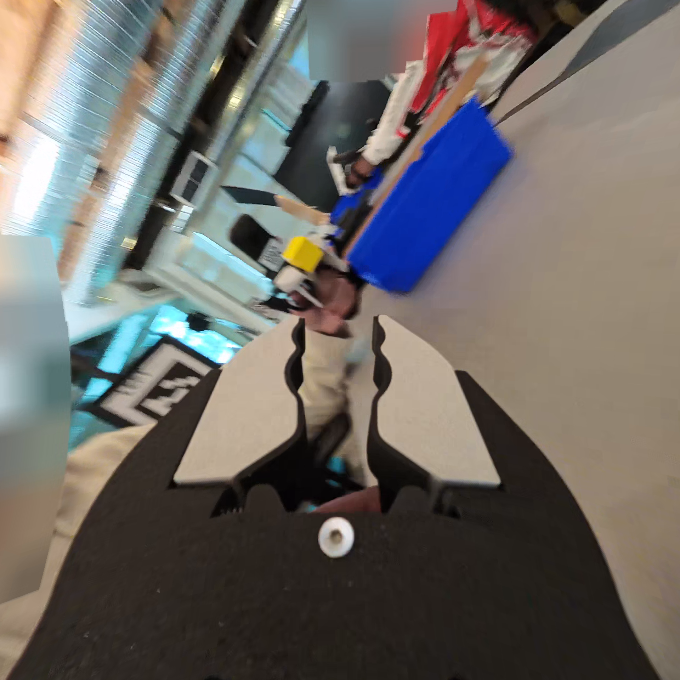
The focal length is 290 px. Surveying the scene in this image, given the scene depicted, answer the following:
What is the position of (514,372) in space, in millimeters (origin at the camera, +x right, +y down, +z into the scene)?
(129, 24, 211)

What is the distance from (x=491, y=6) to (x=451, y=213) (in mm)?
1254

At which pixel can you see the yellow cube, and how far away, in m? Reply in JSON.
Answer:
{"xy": [302, 254], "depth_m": 0.282}

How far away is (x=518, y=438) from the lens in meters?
0.07

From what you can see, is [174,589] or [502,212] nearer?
[174,589]

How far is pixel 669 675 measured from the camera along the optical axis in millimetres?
92

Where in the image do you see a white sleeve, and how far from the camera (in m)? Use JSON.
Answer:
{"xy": [386, 140], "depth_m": 1.007}

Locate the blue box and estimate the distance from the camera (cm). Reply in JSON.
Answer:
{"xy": [426, 206], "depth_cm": 44.2}

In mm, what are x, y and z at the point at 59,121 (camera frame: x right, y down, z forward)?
(-2012, -1565, 2045)

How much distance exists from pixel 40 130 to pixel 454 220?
3120 mm

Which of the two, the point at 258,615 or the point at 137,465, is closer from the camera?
the point at 258,615

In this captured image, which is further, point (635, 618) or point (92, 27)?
point (92, 27)

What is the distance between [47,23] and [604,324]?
13.001 ft

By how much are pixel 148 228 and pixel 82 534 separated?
5.50 m

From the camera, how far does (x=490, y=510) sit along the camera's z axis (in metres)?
0.06

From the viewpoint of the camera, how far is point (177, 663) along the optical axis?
0.121 feet

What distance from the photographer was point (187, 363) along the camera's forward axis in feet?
2.43

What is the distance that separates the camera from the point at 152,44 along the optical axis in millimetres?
2873

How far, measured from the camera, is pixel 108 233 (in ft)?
9.81

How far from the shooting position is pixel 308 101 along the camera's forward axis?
330.0 centimetres
